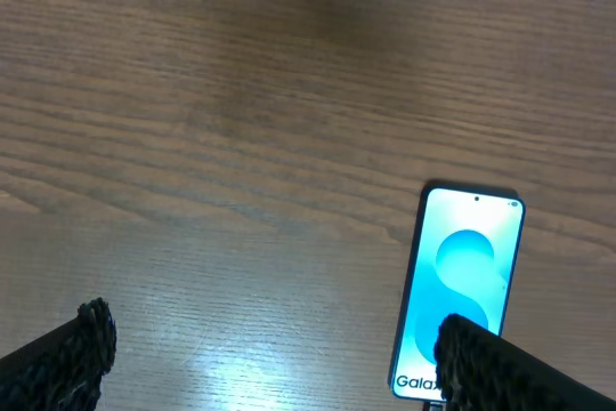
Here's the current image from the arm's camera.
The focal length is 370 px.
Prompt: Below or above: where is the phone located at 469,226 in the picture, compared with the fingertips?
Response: above

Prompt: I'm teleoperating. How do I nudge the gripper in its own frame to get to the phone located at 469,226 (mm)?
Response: right: 137 millimetres, then down: 55 millimetres, then forward: 157 millimetres

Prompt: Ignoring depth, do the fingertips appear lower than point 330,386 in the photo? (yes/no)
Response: no

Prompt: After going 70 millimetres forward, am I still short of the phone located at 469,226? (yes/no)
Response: yes

